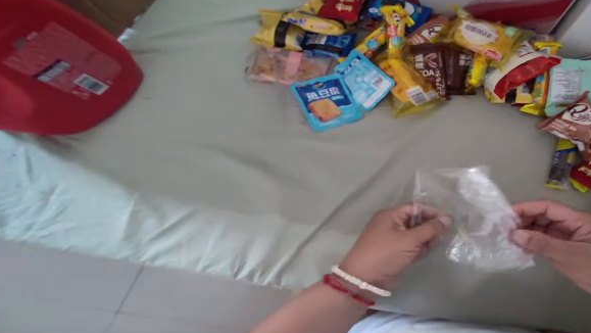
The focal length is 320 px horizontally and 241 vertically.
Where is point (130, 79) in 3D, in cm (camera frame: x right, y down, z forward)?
(-18.7, -14.2, 50.9)

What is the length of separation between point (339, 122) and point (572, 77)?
31.7cm

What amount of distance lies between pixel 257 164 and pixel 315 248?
0.152 meters

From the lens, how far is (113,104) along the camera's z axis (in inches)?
20.12

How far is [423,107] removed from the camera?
39.8 cm

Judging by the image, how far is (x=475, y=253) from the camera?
10.48 inches

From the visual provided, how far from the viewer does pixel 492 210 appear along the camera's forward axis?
0.255 meters

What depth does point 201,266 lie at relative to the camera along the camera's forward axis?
1.392 ft

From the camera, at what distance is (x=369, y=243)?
11.40 inches

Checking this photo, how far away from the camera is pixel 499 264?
252mm

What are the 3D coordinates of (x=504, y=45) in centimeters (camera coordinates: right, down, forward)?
(23.9, -19.5, 32.8)

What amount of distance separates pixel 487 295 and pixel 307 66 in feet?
1.459

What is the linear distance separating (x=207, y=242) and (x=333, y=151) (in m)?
0.195

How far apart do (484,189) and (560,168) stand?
171 millimetres

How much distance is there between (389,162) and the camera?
1.307 ft

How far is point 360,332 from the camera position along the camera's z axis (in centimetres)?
37.2

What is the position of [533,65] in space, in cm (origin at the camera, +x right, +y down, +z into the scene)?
(28.5, -17.0, 33.1)
